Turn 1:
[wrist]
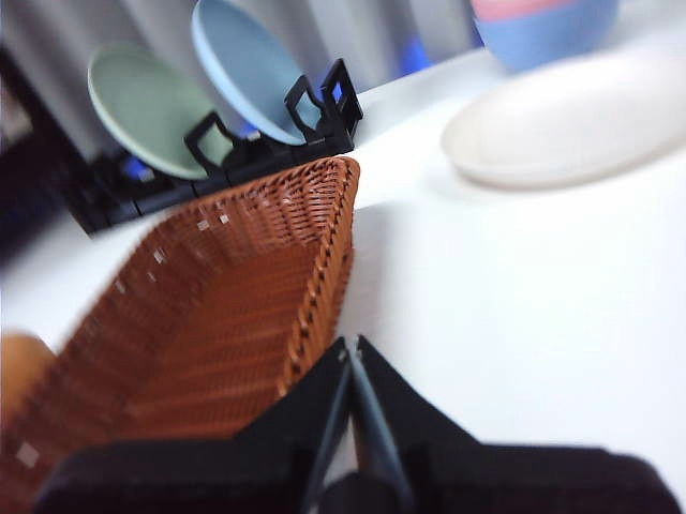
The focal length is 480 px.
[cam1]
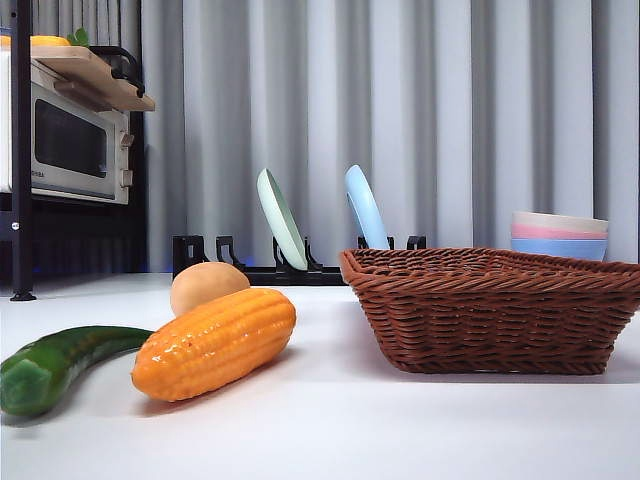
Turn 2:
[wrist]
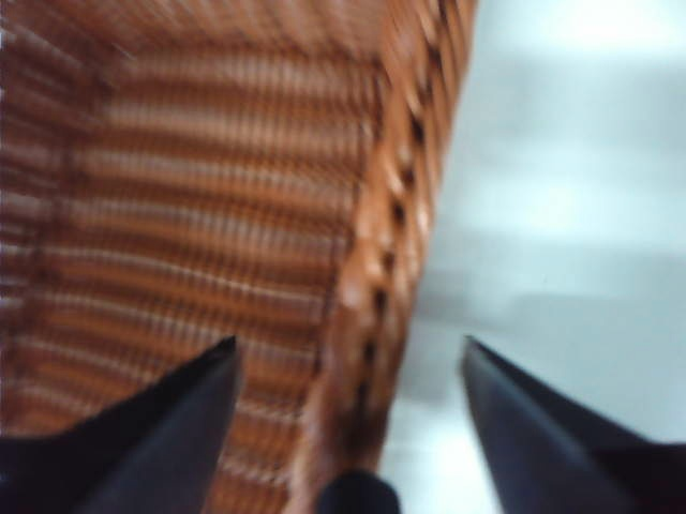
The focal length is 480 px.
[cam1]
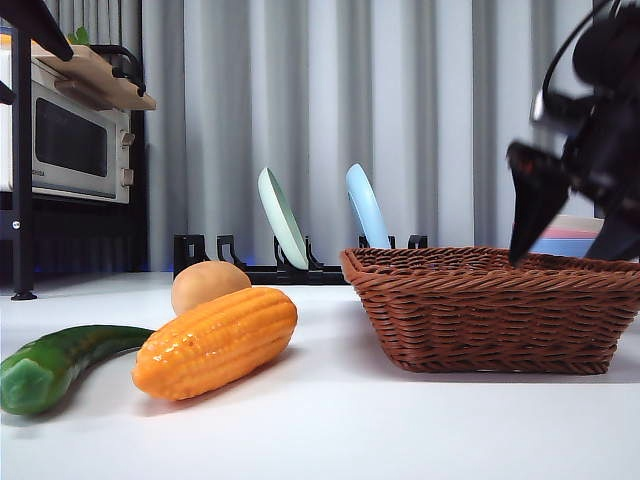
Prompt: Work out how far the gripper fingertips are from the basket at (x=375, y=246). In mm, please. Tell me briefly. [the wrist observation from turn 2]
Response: 33 mm.

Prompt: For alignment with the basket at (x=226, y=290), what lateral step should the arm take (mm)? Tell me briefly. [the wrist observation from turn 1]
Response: It's 106 mm to the left.

